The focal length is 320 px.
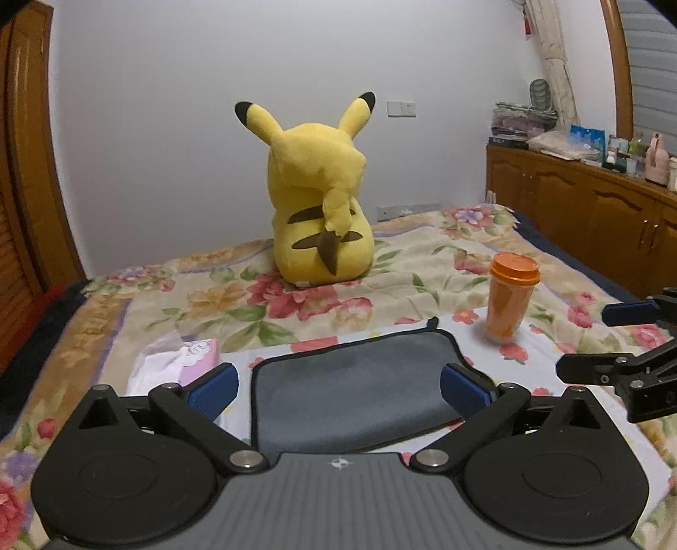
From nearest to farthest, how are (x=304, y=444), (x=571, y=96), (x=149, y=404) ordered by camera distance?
(x=149, y=404) < (x=304, y=444) < (x=571, y=96)

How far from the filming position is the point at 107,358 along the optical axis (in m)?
0.470

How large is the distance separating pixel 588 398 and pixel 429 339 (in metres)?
0.405

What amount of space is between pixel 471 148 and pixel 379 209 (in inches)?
28.62

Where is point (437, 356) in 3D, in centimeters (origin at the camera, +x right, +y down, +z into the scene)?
(13.7, 9.0, 43.3)

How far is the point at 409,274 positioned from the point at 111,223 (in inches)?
64.48

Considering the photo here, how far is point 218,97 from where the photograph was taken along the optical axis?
126.3cm

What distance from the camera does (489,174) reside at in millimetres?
1769

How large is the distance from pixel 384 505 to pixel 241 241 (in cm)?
172.2

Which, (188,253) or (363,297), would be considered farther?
(188,253)

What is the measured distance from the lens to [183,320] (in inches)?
24.31

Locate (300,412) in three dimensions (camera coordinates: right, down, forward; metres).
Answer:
(-0.051, 0.144, 0.357)

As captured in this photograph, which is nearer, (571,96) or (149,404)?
(149,404)

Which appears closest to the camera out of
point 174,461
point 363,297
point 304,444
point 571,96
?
point 174,461

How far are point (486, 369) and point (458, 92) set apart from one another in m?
1.763

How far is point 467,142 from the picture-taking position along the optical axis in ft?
5.474

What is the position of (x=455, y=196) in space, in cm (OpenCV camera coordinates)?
(71.5, -60.8, 183.3)

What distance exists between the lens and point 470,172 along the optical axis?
1769 mm

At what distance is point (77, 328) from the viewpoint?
1.704ft

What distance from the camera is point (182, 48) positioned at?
41.92 inches

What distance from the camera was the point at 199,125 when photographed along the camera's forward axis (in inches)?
51.43

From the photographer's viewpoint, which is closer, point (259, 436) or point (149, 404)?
point (149, 404)

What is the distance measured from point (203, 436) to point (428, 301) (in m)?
0.597
